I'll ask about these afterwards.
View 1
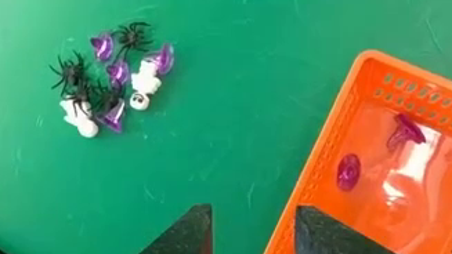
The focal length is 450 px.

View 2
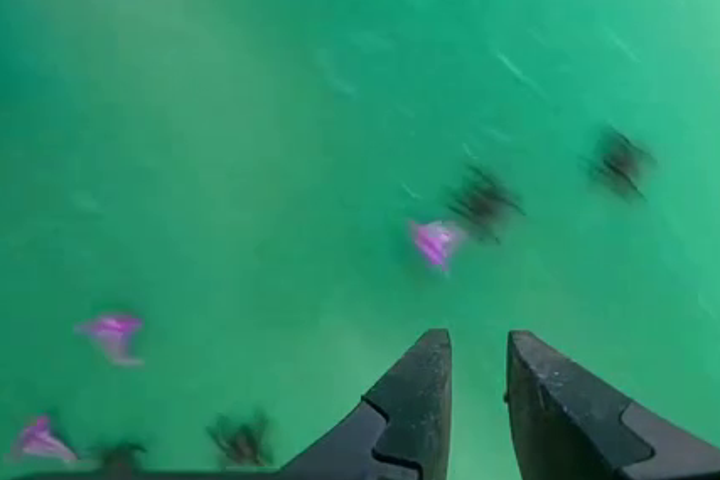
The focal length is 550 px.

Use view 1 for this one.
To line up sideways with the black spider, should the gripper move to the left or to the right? left
